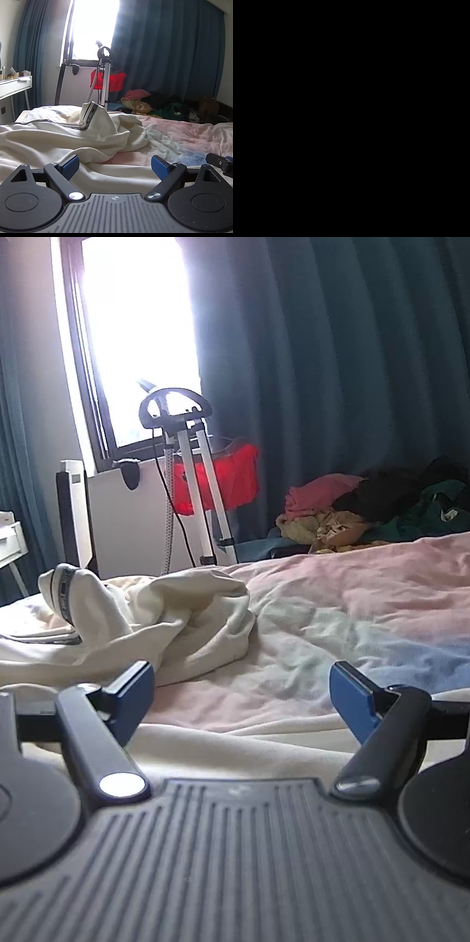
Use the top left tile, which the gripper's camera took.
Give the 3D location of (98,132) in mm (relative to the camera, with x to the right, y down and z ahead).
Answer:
(-68, 59, 488)

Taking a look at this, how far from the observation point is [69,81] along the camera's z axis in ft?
6.358

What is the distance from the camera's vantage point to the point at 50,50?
1832 millimetres

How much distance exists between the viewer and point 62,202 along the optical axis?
1.97 inches

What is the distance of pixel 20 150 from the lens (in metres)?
0.305

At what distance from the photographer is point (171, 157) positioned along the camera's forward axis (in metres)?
0.440

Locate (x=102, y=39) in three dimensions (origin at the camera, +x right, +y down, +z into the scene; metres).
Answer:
(-0.204, -1.167, 1.754)

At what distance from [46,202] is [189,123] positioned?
0.810 m

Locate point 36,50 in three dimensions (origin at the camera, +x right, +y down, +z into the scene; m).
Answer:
(-1.361, -1.158, 1.752)

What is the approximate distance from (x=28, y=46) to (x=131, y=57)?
6.023 feet

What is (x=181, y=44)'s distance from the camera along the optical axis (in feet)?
5.067

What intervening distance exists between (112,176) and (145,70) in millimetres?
1662

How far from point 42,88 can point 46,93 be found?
0.115m

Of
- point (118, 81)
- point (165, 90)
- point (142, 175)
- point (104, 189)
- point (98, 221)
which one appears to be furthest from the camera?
point (165, 90)

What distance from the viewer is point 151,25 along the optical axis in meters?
1.494

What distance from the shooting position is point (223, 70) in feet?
5.187

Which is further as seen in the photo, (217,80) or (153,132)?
(217,80)

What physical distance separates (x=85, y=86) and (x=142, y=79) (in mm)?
841

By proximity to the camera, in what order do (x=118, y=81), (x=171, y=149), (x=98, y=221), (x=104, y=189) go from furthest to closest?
(x=118, y=81) → (x=171, y=149) → (x=104, y=189) → (x=98, y=221)

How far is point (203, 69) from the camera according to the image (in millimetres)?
1655

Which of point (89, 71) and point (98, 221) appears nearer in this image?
point (98, 221)

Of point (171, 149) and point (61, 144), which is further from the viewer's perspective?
point (171, 149)

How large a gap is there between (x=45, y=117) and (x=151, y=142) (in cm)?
50.0
